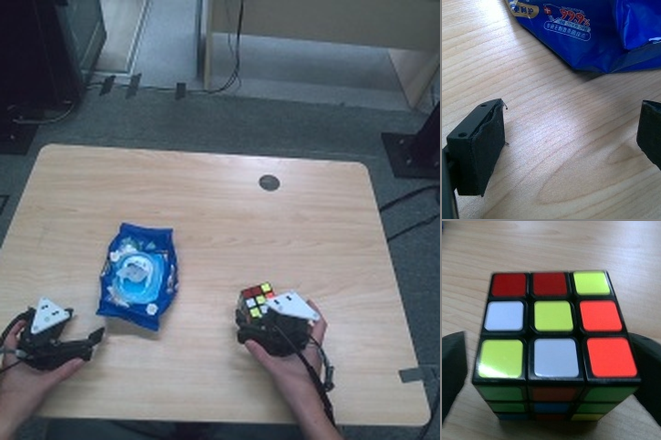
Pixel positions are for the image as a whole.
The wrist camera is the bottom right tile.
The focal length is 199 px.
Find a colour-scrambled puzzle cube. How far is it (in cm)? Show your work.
Position in the image: (554, 334)
Opposite edges: (478, 348), (631, 344)
Size in the image = √((631 − 478)² + (348 − 344)²) = 153 px
Physical size ≈ 5.0 cm
Distance = focal length × physical size / size in the image = 199 × 5.0 / 153 = 6.5 cm
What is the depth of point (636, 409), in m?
0.110
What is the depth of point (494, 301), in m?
0.076
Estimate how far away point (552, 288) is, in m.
0.078
